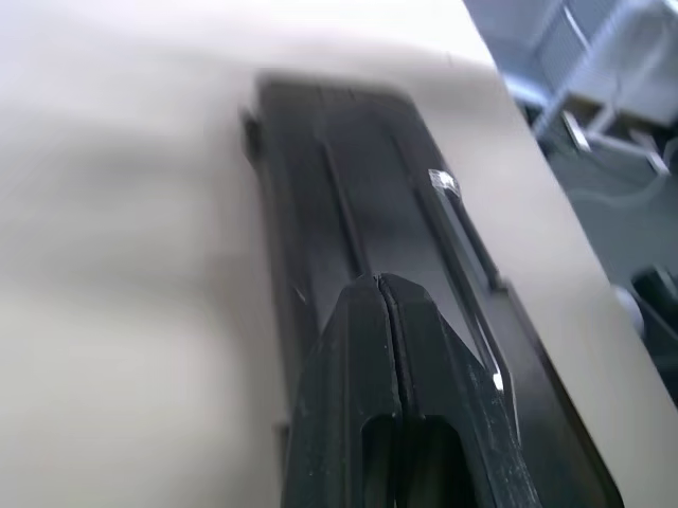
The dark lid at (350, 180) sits 6.5 inches from the camera.
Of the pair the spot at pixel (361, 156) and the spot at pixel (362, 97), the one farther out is the spot at pixel (362, 97).
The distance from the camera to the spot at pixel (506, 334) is 5.3 inches.
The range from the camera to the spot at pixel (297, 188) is 6.1 inches.
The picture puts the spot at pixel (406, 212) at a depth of 6.2 inches.
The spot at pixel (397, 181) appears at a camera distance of 6.7 inches.
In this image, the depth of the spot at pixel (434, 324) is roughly 2.7 inches.
